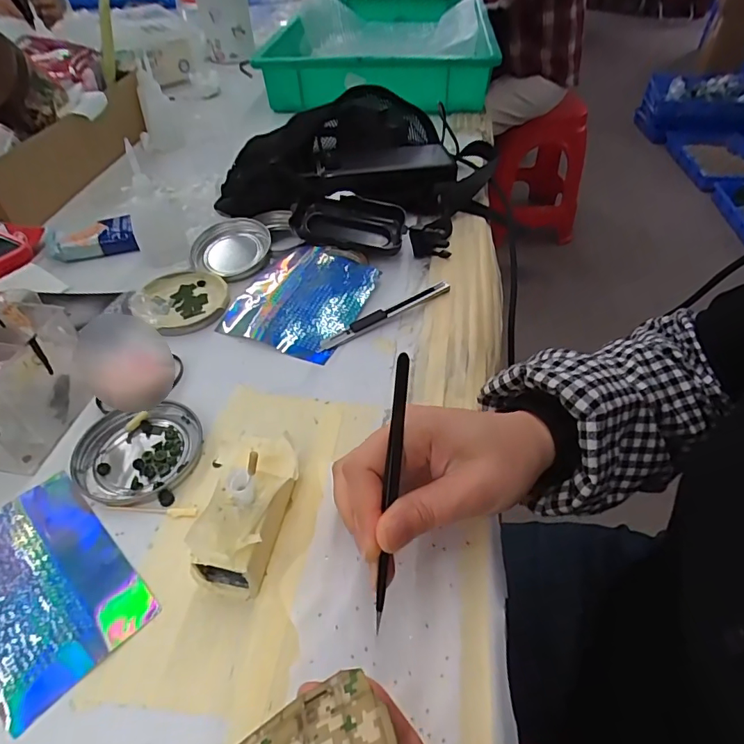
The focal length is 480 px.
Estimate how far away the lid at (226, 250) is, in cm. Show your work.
Edge pixels: (190, 250), (270, 250)
Actual size across the view ≈ 7.8 cm
Size in pixels = 270 − 190 = 80 px
Distance from the camera = focal length × actual size / size in pixels = 480 × 7.8 / 80 = 46.8 cm
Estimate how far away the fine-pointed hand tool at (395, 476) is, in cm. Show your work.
Edge pixels: (406, 353), (375, 630)
Actual size across the view ≈ 13.6 cm
Size in pixels = √((406 − 375)² + (630 − 353)²) = 279 px
Distance from the camera = focal length × actual size / size in pixels = 480 × 13.6 / 279 = 23.4 cm
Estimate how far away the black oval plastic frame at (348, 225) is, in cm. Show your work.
Edge pixels: (292, 213), (403, 233)
Actual size across the view ≈ 11.2 cm
Size in pixels = √((403 − 292)² + (233 − 213)²) = 113 px
Distance from the camera = focal length × actual size / size in pixels = 480 × 11.2 / 113 = 47.6 cm
